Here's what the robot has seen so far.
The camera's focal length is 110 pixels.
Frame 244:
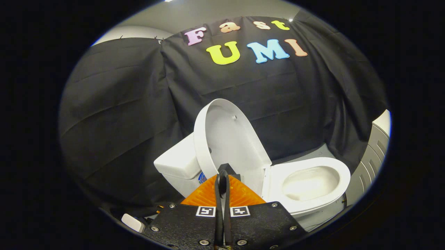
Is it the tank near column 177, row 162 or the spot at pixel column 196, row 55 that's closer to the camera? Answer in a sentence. The tank near column 177, row 162 is closest.
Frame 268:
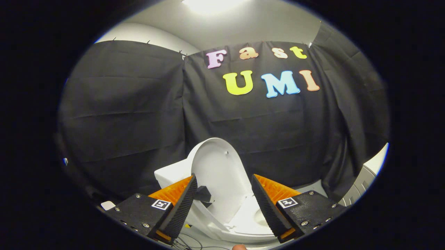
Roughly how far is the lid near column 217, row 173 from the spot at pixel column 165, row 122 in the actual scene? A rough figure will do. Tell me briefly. Somewhere around 31 inches.
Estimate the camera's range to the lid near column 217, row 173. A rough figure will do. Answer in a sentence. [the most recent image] The lid near column 217, row 173 sits about 16 inches away.
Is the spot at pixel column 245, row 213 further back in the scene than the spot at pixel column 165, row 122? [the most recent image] No
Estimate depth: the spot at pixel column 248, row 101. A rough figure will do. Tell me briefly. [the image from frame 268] About 43 inches.
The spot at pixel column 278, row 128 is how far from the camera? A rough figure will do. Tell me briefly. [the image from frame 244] About 40 inches.
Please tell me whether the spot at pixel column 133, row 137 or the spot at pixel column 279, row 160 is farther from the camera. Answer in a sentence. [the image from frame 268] It would be the spot at pixel column 279, row 160.
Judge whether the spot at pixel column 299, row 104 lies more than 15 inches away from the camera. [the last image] Yes
